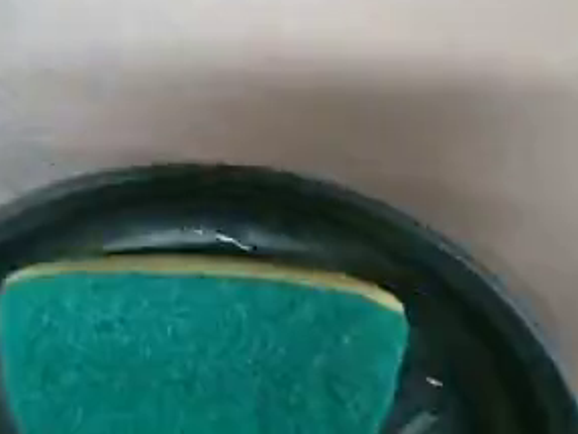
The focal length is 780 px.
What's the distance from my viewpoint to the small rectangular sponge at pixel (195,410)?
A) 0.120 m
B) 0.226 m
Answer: A) 0.120 m
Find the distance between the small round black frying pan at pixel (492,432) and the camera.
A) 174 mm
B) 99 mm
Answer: A) 174 mm
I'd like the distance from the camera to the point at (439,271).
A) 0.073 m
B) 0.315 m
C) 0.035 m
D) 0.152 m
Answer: D) 0.152 m
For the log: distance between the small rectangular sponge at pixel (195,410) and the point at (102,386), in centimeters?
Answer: 1.5 cm
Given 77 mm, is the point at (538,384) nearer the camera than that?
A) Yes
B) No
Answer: B) No
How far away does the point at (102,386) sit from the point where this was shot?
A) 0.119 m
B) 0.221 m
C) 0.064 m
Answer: A) 0.119 m
